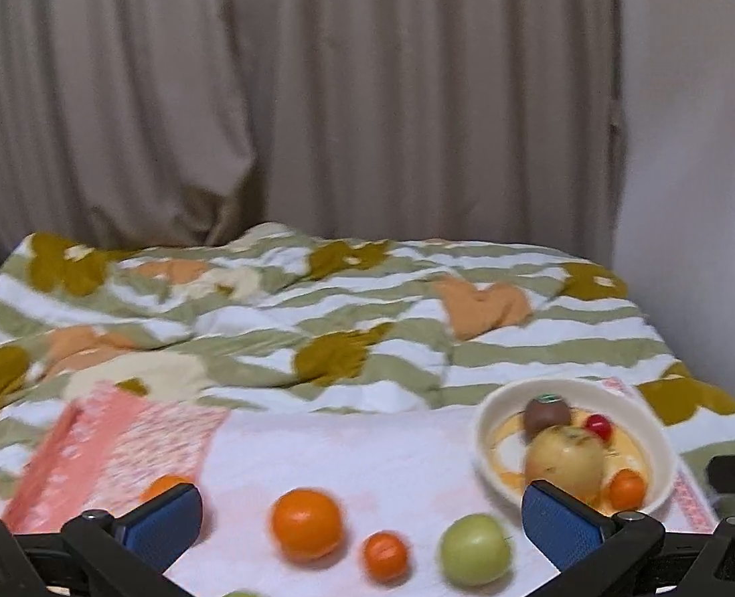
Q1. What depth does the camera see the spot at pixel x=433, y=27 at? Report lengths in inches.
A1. approx. 49.9 inches

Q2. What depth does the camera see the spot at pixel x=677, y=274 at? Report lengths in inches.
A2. approx. 43.1 inches

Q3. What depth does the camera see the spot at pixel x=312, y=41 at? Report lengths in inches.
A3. approx. 51.7 inches

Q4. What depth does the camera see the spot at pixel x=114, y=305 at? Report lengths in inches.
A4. approx. 40.9 inches

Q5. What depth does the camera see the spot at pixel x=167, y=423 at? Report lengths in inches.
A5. approx. 20.1 inches

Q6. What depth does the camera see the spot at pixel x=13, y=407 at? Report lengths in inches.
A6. approx. 31.7 inches

